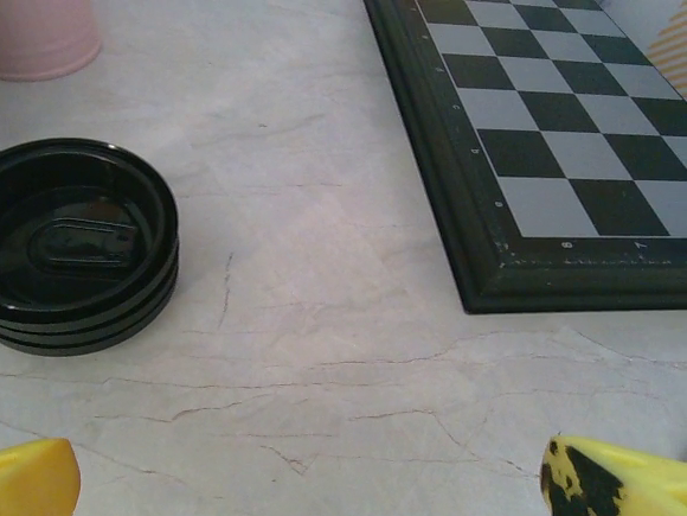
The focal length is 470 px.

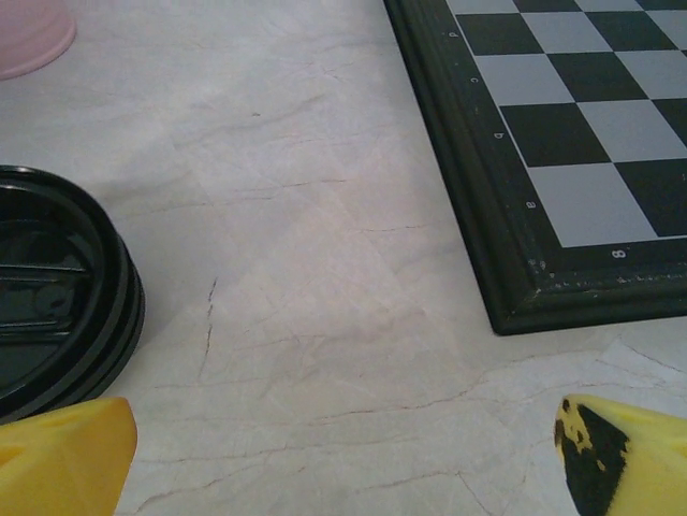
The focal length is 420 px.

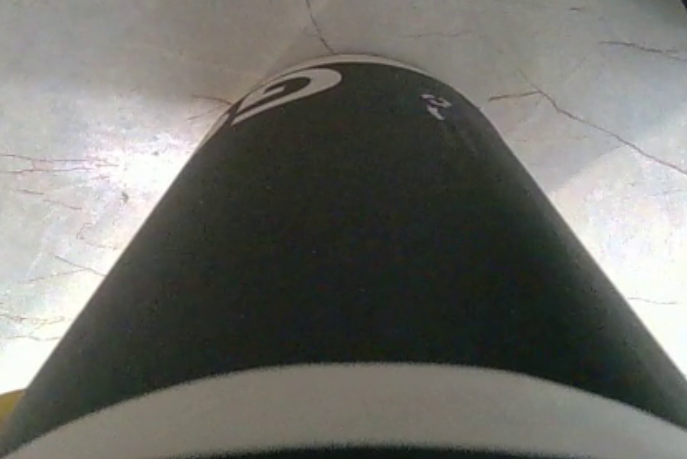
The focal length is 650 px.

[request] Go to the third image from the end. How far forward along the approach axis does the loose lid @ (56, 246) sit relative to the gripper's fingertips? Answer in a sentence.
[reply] The axial distance from the jaws to the loose lid @ (56, 246) is 11.7 cm.
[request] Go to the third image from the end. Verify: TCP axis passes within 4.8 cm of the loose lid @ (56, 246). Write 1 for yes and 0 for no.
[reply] 0
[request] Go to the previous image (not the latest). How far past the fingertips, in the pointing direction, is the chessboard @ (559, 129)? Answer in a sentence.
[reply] Measured along the approach axis, the fingertips are short of the chessboard @ (559, 129) by 13.4 cm.
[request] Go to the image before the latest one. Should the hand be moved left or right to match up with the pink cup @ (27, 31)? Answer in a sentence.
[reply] The pink cup @ (27, 31) is positioned to the gripper's left.
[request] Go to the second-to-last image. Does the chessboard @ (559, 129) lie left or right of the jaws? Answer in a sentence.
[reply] Compared with the jaws, the chessboard @ (559, 129) is off to the right.
